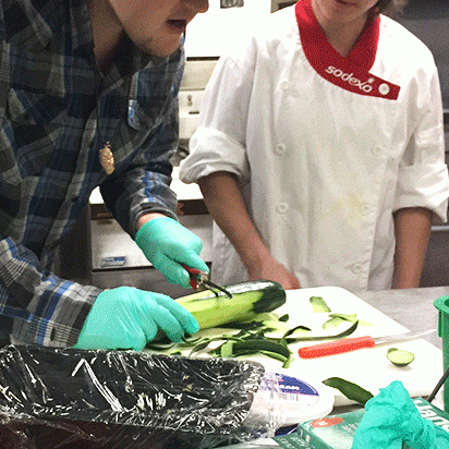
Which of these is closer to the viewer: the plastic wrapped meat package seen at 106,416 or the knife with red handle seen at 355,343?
The plastic wrapped meat package.
